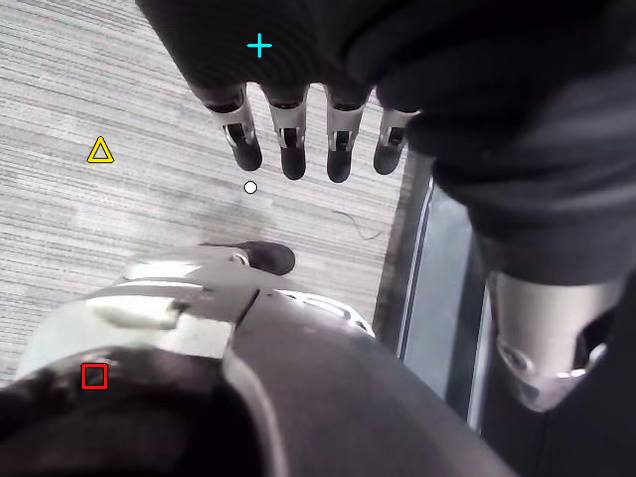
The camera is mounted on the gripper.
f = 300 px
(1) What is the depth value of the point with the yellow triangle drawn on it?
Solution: Roughly 52.4 centimetres
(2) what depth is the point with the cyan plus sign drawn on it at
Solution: Roughly 7.1 centimetres
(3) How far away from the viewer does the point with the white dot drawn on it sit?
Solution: Roughly 58.5 centimetres
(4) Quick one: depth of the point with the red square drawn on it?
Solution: Roughly 8.9 centimetres
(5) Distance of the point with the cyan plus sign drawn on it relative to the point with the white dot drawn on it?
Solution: Roughly 53.5 centimetres
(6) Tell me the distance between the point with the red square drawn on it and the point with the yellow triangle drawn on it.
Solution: Roughly 58.0 centimetres
